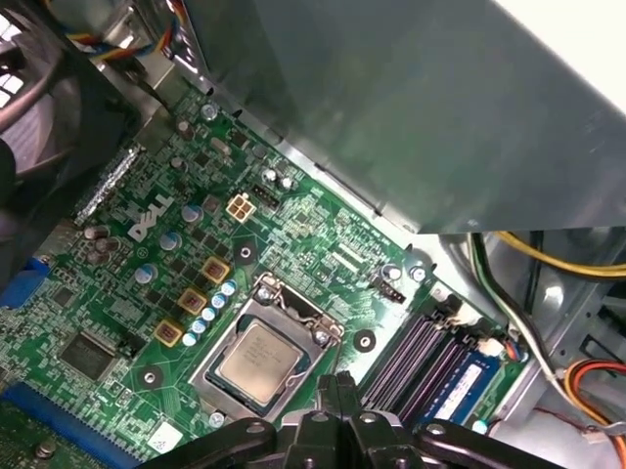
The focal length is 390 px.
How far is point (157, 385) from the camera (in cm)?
18.5
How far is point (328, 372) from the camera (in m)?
0.194
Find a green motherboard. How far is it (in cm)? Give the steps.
Location: (213, 210)
Endpoints: (114, 442), (313, 180)
Size in pixels = √((313 - 114)² + (442 - 180)²) = 329 px
Real size ≈ 15.9 cm
Depth = focal length · real size / size in pixels = 390 · 15.9 / 329 = 18.8 cm
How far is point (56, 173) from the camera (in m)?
0.128
